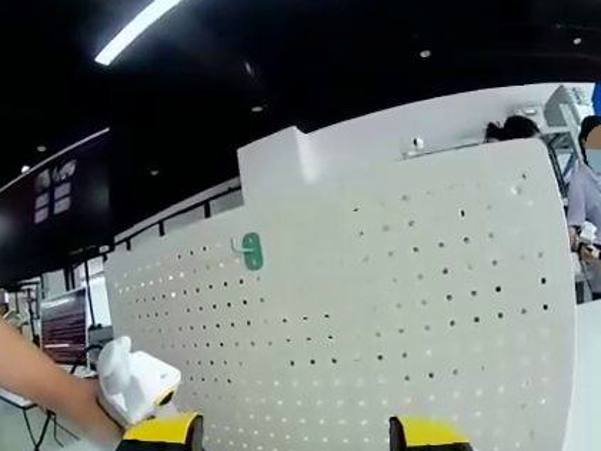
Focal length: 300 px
[request] How far away from the viewer does the point at (427, 53) sit? Report lengths in metres. Round it. Format: JSON
[reply] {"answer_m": 2.16}
[request] Estimate how far the point at (320, 239) lies from the point at (307, 154) in the physical scene. Report lengths in metres. Round it. Format: JSON
[reply] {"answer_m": 2.83}
[request] distance from camera to the point at (431, 239)? Report lengths in metres. Round it. Format: JSON
[reply] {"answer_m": 0.27}
[request] Which is closest to the camera between the point at (457, 96) and the point at (320, 239)? Format: JSON
[reply] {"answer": "point at (320, 239)"}
[request] Based on this photo, what's the distance between the point at (427, 53) and the point at (363, 220)? Report lengths in metres. Round it. Format: JSON
[reply] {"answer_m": 2.62}
[request] Quick one: depth of the point at (307, 154)? Report lengths in metres. Round it. Format: JSON
[reply] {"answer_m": 3.06}
[request] distance camera the point at (363, 220)
Report lengths in metres. Round it. Format: JSON
[reply] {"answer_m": 0.30}
[request] What distance separates the point at (498, 328) from the camera? Report lengths in metres. Round it. Format: JSON
[reply] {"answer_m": 0.24}
